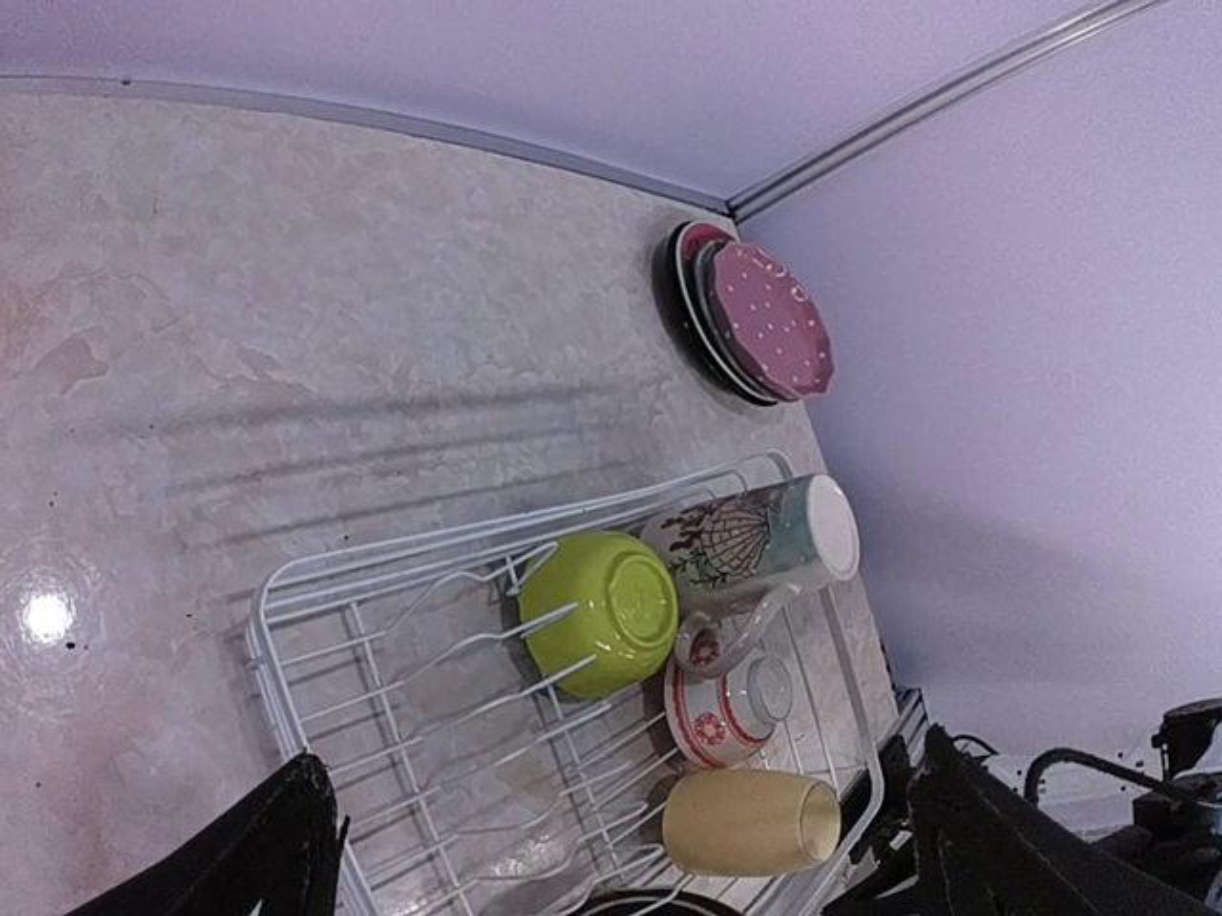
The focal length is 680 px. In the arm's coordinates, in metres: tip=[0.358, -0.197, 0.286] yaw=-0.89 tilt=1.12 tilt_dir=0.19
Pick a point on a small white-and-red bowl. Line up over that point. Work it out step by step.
Small white-and-red bowl: at (726, 703)
Where the gripper would land: (226, 751)
Gap right in the image ≈ 0.312 m
Gap up in the image ≈ 0.050 m
Image right, in the arm's axes = (cos(yaw), sin(yaw)) = (cos(-0.89), sin(-0.89)) = (0.629, -0.777)
Image up, in the arm's axes = (-sin(yaw), cos(yaw)) = (0.777, 0.629)
Move = gap right × image right + gap up × image up = 0.312 × (0.629, -0.777) + 0.050 × (0.777, 0.629) = (0.235, -0.211) m
Goal = tip + move = (0.358, -0.197) + (0.235, -0.211) = (0.593, -0.408) m
Distance to move = √(0.235² + (-0.211)²) = 0.316 m
Lined up already (within 0.02 m)? 0.316 ≥ 0.02, so no
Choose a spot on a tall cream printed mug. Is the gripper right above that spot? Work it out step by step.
Tall cream printed mug: at (755, 539)
Where the gripper would land: (226, 751)
Gap right in the image ≈ 0.273 m
Gap up in the image ≈ 0.148 m
Image right, in the arm's axes = (cos(yaw), sin(yaw)) = (cos(-0.89), sin(-0.89)) = (0.629, -0.777)
Image up, in the arm's axes = (-sin(yaw), cos(yaw)) = (0.777, 0.629)
Move = gap right × image right + gap up × image up = 0.273 × (0.629, -0.777) + 0.148 × (0.777, 0.629) = (0.287, -0.119) m
Goal = tip + move = (0.358, -0.197) + (0.287, -0.119) = (0.645, -0.316) m
Distance to move = √(0.287² + (-0.119)²) = 0.311 m
Lined up (within 0.02 m)? 0.311 ≥ 0.02, so no
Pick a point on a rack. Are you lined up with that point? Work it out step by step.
Rack: at (262, 615)
Where the gripper would land: (226, 751)
Gap right in the image ≈ 0.009 m
Gap up in the image ≈ 0.071 m
Image right, in the arm's axes = (cos(yaw), sin(yaw)) = (cos(-0.89), sin(-0.89)) = (0.629, -0.777)
Image up, in the arm's axes = (-sin(yaw), cos(yaw)) = (0.777, 0.629)
Move = gap right × image right + gap up × image up = 0.009 × (0.629, -0.777) + 0.071 × (0.777, 0.629) = (0.061, 0.038) m
Goal = tip + move = (0.358, -0.197) + (0.061, 0.038) = (0.419, -0.159) m
Distance to move = √(0.061² + 0.038²) = 0.072 m
Lined up (within 0.02 m)? 0.072 ≥ 0.02, so no
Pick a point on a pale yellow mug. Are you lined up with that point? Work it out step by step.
Pale yellow mug: at (749, 819)
Where the gripper would land: (226, 751)
Gap right in the image ≈ 0.294 m
Gap up in the image ≈ -0.031 m
Image right, in the arm's axes = (cos(yaw), sin(yaw)) = (cos(-0.89), sin(-0.89)) = (0.629, -0.777)
Image up, in the arm's axes = (-sin(yaw), cos(yaw)) = (0.777, 0.629)
Move = gap right × image right + gap up × image up = 0.294 × (0.629, -0.777) + (-0.031) × (0.777, 0.629) = (0.161, -0.248) m
Goal = tip + move = (0.358, -0.197) + (0.161, -0.248) = (0.519, -0.445) m
Distance to move = √(0.161² + (-0.248)²) = 0.296 m
Lined up (within 0.02 m)? 0.296 ≥ 0.02, so no
